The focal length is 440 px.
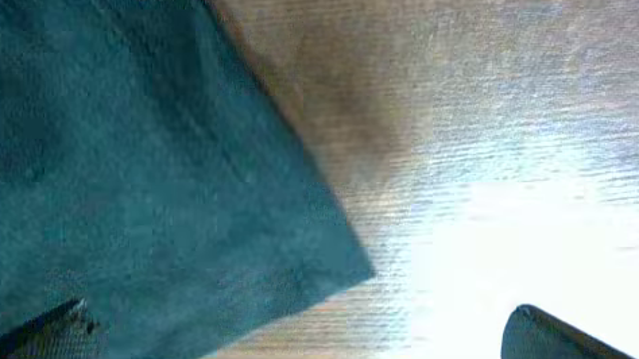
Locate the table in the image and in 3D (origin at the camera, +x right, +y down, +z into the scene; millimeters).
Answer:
(519, 85), at (55, -26, 123)

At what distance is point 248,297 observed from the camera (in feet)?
0.473

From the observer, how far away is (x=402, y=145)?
5.05 inches

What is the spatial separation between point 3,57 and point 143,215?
6.1cm

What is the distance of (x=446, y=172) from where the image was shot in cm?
13.0

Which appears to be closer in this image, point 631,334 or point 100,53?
point 100,53

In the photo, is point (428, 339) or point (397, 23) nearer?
point (397, 23)

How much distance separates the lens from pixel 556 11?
0.117 metres

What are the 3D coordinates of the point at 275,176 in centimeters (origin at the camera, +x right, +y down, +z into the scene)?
(-1.3, -0.1, 13.1)

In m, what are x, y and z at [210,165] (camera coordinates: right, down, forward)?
(-0.033, -0.004, 0.130)

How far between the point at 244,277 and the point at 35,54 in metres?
0.091

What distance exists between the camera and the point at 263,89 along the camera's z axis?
4.89 inches

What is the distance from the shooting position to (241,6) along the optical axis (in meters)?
0.118

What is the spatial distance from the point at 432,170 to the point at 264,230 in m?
0.054

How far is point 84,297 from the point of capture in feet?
0.476

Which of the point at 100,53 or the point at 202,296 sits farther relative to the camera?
the point at 202,296

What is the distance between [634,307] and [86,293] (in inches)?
6.97

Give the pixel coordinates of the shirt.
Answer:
(47, 99)

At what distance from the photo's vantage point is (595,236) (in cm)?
13.5
